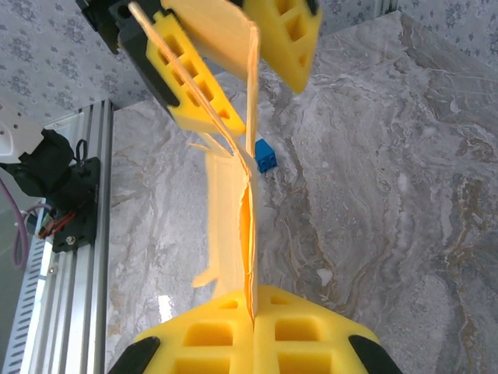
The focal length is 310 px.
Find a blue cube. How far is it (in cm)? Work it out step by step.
Position in the image: (265, 157)
Edge pixels: (259, 140), (269, 169)
Apparent size = √((269 - 259)² + (169 - 140)²) = 31 px
Real size ≈ 4.9 cm
Depth = focal length × real size / apparent size = 310 × 4.9 / 31 = 49.0 cm
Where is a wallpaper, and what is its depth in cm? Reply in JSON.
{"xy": [57, 66], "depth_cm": 66.2}
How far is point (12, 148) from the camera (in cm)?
39.6
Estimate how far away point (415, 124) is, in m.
0.489
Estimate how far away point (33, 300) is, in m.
0.447
